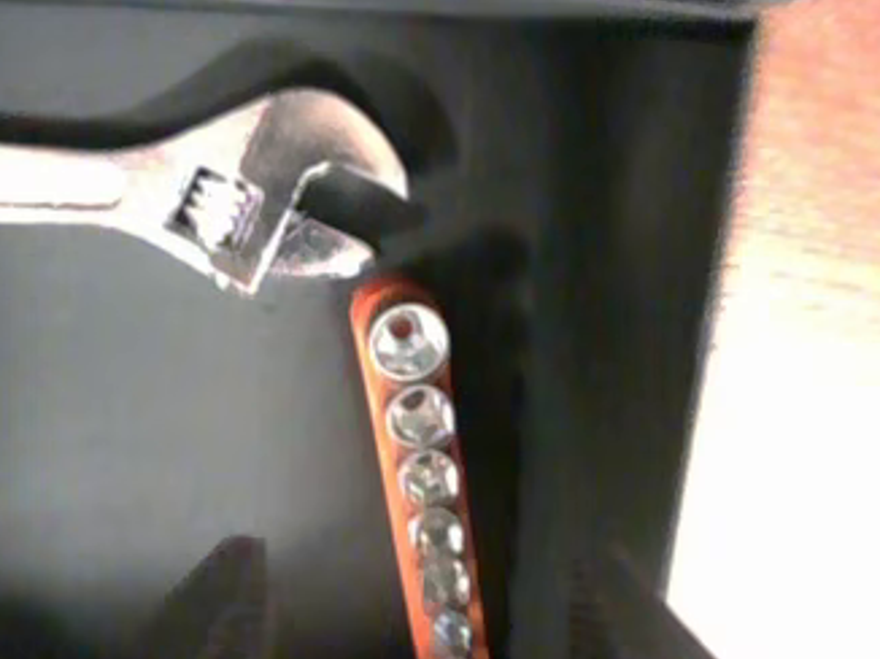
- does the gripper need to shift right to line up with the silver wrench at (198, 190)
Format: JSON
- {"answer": false}
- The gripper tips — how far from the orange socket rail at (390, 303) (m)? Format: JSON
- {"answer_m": 0.090}
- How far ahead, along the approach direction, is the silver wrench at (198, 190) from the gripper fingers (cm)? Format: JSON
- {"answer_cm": 8.9}
